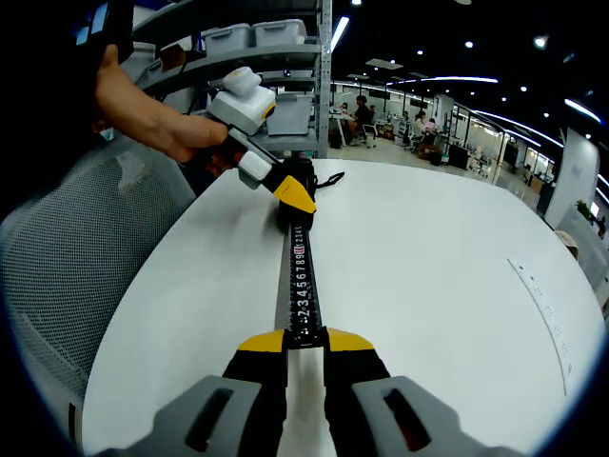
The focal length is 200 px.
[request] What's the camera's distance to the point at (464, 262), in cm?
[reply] 22.2 centimetres
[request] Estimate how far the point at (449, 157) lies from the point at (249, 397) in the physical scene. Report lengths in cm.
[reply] 537.7 centimetres
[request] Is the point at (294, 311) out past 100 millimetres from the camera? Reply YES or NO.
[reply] YES
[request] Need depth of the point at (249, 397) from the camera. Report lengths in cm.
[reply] 4.8 centimetres
